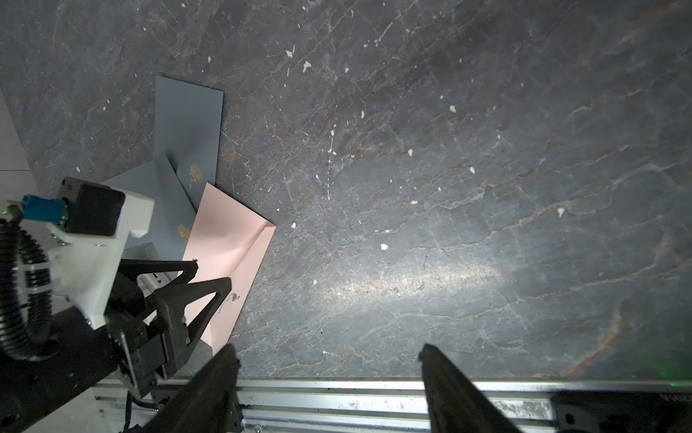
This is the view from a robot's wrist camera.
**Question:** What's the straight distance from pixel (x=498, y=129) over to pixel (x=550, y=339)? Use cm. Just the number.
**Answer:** 19.5

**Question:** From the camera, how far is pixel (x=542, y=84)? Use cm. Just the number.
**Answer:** 20.4

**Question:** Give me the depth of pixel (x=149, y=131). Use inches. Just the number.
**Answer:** 13.8

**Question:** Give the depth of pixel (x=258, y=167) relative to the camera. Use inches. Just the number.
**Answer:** 12.0

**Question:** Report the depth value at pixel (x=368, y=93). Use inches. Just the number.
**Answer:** 9.8

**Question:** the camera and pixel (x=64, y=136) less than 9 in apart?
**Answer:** nope

